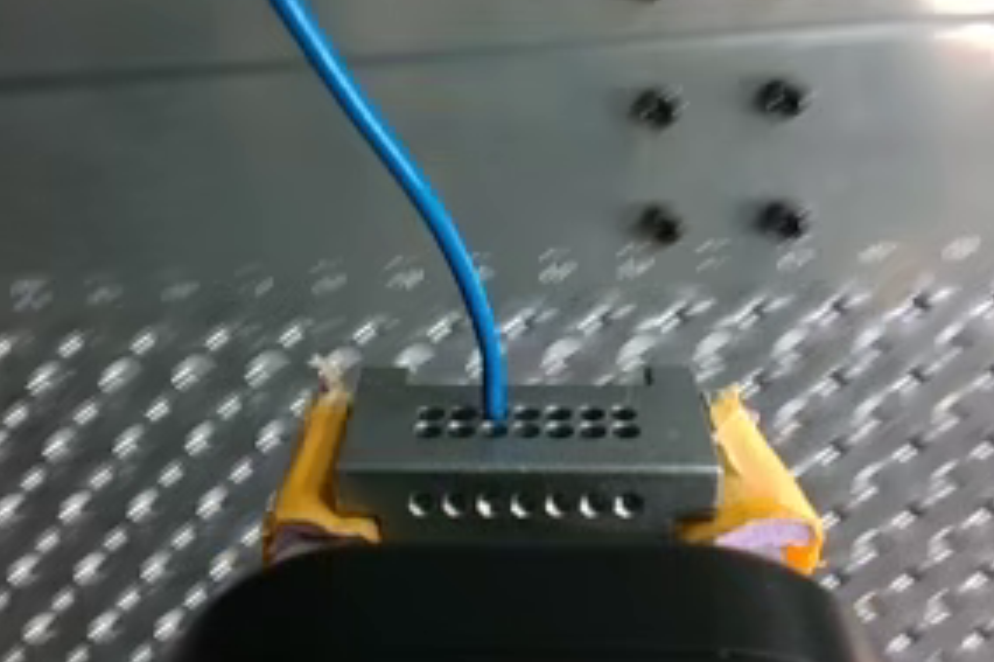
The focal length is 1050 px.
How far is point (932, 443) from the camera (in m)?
0.278
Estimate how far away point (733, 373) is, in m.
0.275
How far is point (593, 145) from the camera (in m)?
0.258
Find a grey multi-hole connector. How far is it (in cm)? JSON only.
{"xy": [596, 460], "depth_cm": 11.1}
